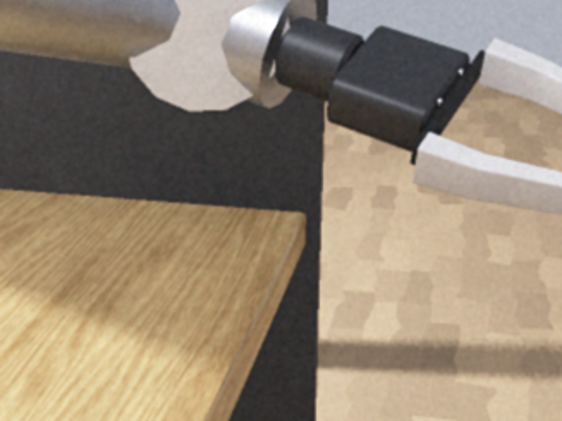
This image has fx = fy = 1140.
the surface at (531, 61) z distance from camera:
70.3 centimetres.
the surface at (390, 402) distance from lens:
194.8 centimetres.
proximity winner the surface at (480, 59) vs the surface at (250, 203):
The surface at (480, 59).
the surface at (298, 12) camera range:
71.1 centimetres.
